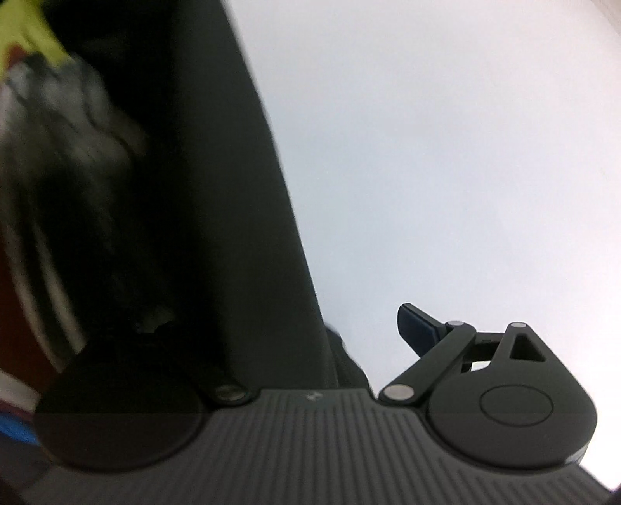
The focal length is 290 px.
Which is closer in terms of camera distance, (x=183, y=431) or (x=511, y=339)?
(x=183, y=431)

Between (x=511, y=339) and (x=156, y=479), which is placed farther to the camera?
(x=511, y=339)

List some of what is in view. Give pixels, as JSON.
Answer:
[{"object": "yellow-green cloth", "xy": [23, 27]}, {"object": "black garment", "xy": [217, 194]}]

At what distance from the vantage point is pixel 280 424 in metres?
0.051

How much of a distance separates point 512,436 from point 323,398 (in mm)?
43

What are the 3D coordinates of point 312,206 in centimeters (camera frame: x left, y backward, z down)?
(0.5, -31.9, -7.1)

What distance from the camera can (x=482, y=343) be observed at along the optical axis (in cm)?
8.7

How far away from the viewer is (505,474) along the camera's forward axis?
3.4 centimetres

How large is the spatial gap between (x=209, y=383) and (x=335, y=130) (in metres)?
0.332

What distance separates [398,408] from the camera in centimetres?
5.8

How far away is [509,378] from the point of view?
58 mm

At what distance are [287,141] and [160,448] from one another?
0.343 metres

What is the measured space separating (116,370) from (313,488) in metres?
0.059

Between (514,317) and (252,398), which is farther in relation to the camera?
(514,317)

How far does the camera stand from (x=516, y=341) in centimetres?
8.3

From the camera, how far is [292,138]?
32.7 cm

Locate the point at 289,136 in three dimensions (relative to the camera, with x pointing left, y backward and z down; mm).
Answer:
(33, -327, -163)

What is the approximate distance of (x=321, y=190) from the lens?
1.050 feet
